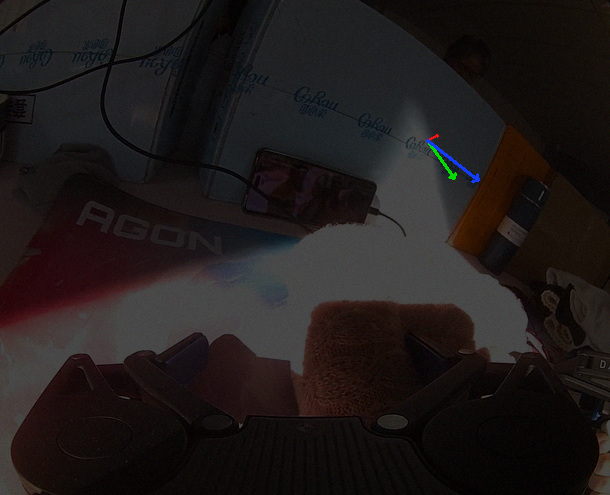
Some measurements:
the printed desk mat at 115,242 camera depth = 19.4 cm
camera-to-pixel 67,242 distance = 16.9 cm
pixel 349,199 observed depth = 36.6 cm
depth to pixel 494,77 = 322.9 cm
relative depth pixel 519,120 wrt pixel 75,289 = 369.5 cm
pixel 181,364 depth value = 10.4 cm
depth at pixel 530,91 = 284.5 cm
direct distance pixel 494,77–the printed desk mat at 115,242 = 488.7 cm
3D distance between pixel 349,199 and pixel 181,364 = 30.0 cm
